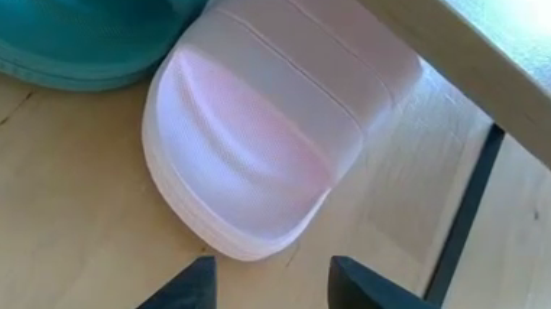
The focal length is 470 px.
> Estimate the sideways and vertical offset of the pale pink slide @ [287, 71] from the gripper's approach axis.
Right 0.019 m; up 0.038 m
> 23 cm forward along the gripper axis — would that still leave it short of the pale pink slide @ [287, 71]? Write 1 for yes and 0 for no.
0
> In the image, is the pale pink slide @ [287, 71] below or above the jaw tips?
Above
